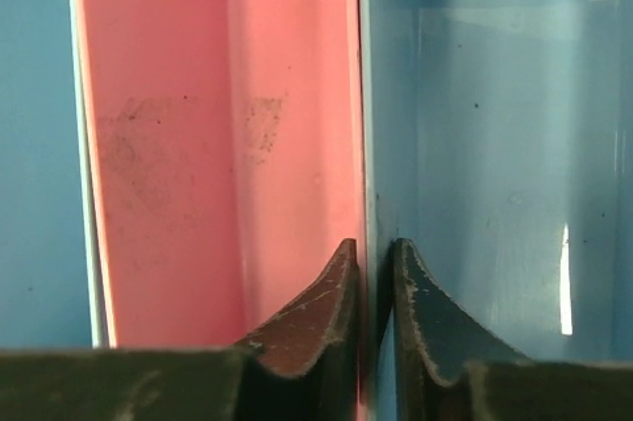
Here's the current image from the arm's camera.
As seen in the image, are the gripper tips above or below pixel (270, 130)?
below
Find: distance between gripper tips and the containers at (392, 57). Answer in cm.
5.4
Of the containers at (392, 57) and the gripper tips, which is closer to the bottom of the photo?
the gripper tips
